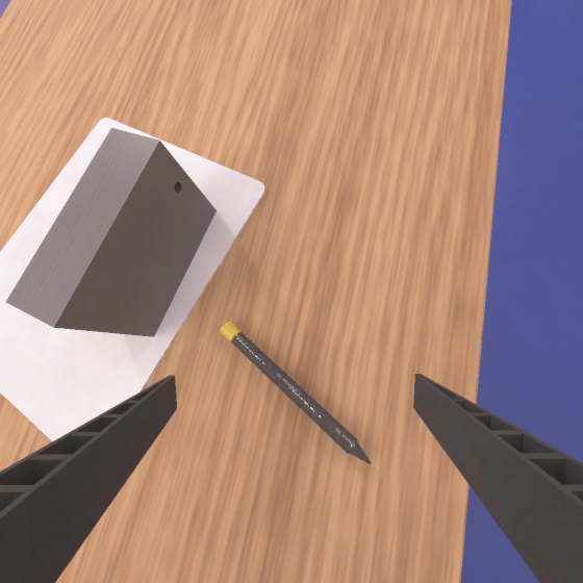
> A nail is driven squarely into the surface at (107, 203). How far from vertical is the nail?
Roughly 0 degrees
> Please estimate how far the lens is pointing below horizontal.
Roughly 74 degrees
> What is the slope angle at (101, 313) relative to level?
Roughly 90 degrees
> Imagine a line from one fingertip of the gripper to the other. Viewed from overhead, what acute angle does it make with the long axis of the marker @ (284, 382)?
Roughly 41 degrees
